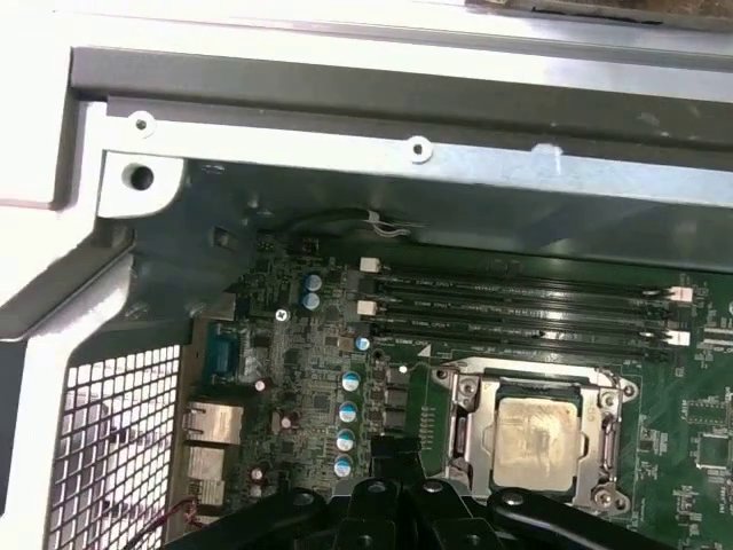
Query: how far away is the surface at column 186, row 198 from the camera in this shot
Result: Estimated at 11.4 cm.
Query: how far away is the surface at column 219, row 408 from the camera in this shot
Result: Estimated at 19.7 cm.
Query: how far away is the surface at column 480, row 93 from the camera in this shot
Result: Estimated at 7.9 cm.
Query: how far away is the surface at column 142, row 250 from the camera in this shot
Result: Estimated at 10.1 cm.
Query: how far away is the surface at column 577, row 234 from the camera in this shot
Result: Estimated at 17.5 cm.
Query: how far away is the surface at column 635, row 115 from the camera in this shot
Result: Estimated at 7.9 cm.
